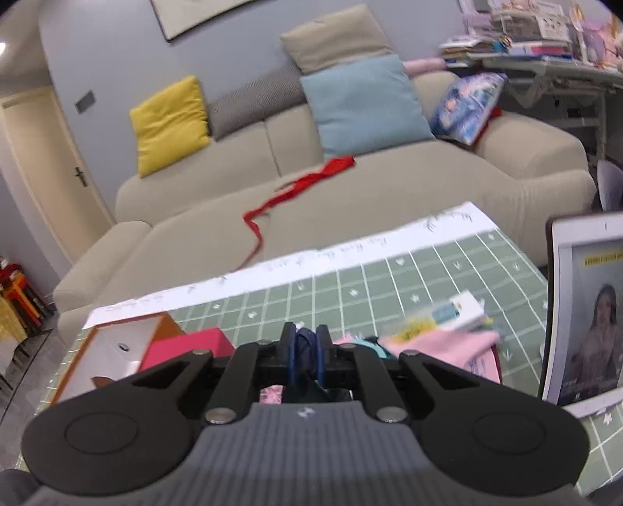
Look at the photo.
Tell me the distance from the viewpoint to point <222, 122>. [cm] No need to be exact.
Around 116 centimetres.
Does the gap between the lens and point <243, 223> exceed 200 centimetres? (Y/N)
N.
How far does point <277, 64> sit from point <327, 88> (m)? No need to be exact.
Around 0.35 metres.
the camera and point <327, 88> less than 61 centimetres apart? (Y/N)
N.
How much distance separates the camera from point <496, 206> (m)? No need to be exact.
Around 0.58 metres.
